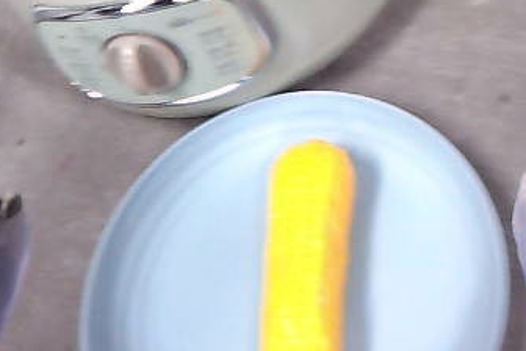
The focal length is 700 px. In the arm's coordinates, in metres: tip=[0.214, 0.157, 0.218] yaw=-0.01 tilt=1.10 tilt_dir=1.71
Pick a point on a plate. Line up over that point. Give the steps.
Plate: pixel (168, 315)
Where the gripper would land: below the picture
Gap right in the picture ≈ -0.111 m
Gap up in the picture ≈ 0.071 m
Picture right, in the arm's axes = (cos(yaw), sin(yaw)) = (cos(-0.01), sin(-0.01)) = (1.000, -0.010)
Picture up, in the arm's axes = (-sin(yaw), cos(yaw)) = (0.010, 1.000)
Move = gap right × picture right + gap up × picture up = -0.111 × (1.000, -0.010) + 0.071 × (0.010, 1.000) = (-0.110, 0.072) m
New position = tip + move = (0.214, 0.157) + (-0.110, 0.072) = (0.104, 0.229) m
Length of the move = √((-0.110)² + 0.072²) = 0.131 m
Lined up already (within 0.02 m)? 0.131 ≥ 0.02, so no
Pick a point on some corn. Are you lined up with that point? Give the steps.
Corn: pixel (312, 196)
Where the gripper would land: below the picture
Gap right in the picture ≈ -0.028 m
Gap up in the picture ≈ 0.104 m
Picture right, in the arm's axes = (cos(yaw), sin(yaw)) = (cos(-0.01), sin(-0.01)) = (1.000, -0.010)
Picture up, in the arm's axes = (-sin(yaw), cos(yaw)) = (0.010, 1.000)
Move = gap right × picture right + gap up × picture up = -0.028 × (1.000, -0.010) + 0.104 × (0.010, 1.000) = (-0.027, 0.104) m
New position = tip + move = (0.214, 0.157) + (-0.027, 0.104) = (0.187, 0.261) m
Length of the move = √((-0.027)² + 0.104²) = 0.107 m
Lined up (within 0.02 m)? 0.107 ≥ 0.02, so no
